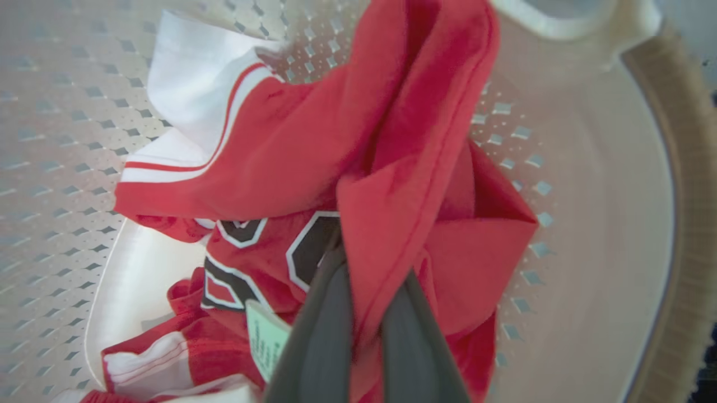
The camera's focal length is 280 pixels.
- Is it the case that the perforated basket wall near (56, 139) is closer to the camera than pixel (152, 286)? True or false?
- True.
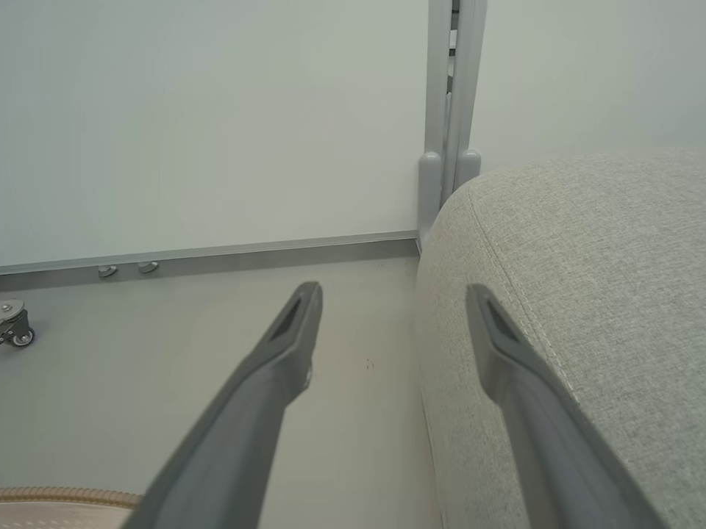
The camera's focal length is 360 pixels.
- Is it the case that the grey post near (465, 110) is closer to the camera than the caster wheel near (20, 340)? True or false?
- True.
